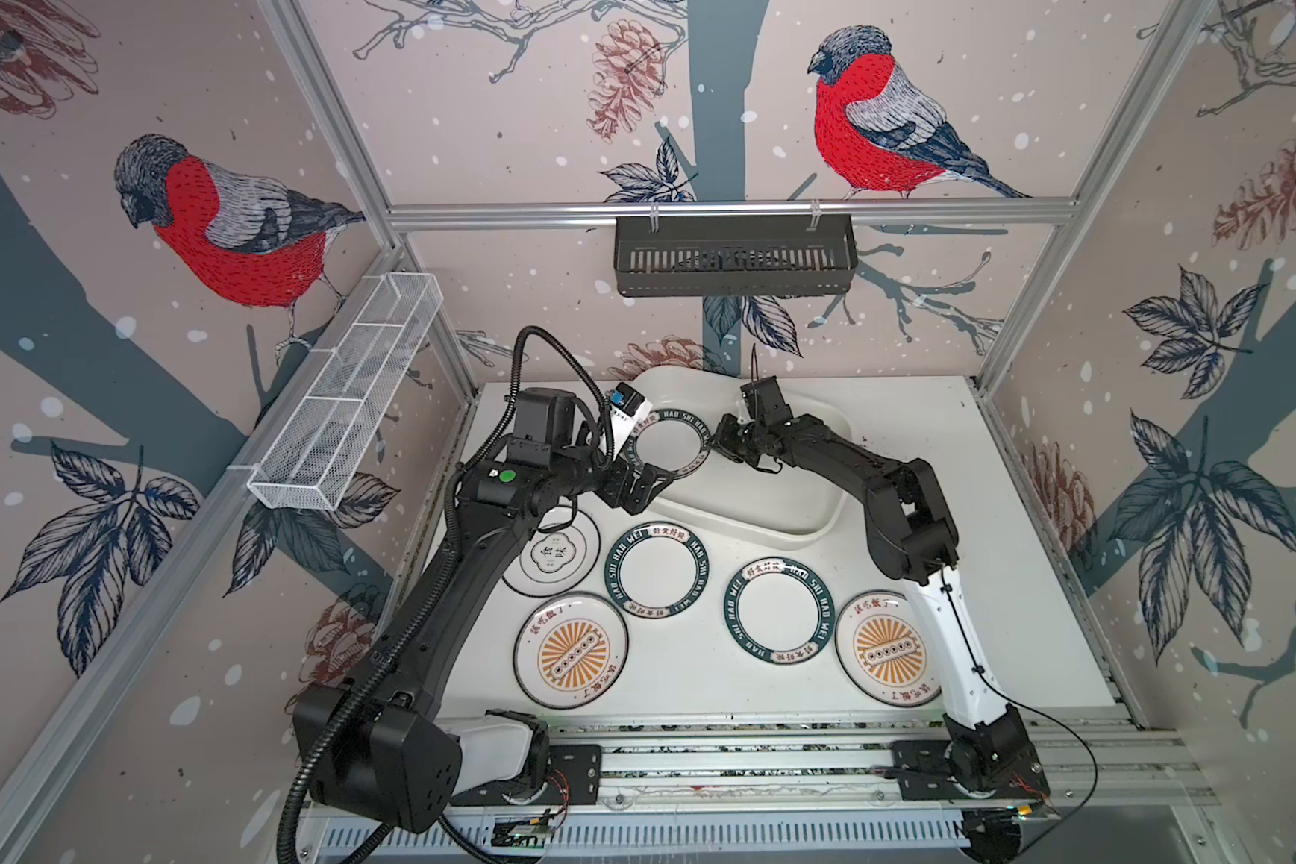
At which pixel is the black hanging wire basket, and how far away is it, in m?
(685, 255), 1.080 m
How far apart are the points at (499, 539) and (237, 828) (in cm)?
57.9
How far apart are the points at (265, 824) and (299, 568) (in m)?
0.321
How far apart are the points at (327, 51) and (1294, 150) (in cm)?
121.8
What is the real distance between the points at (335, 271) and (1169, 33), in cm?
125.5
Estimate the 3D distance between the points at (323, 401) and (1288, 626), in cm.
122.7
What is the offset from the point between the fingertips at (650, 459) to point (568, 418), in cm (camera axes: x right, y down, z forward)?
-7.7, -5.5, -16.4
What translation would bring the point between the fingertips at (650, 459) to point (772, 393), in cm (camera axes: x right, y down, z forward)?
19.0, -10.2, 11.3
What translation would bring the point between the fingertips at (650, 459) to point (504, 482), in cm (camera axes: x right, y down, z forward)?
-12.3, 1.0, -23.5
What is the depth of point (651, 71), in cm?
81.4
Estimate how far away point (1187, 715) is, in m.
0.777
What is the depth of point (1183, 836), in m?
0.708
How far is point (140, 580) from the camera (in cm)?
55.4
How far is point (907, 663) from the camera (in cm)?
84.1
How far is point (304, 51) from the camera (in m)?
0.746
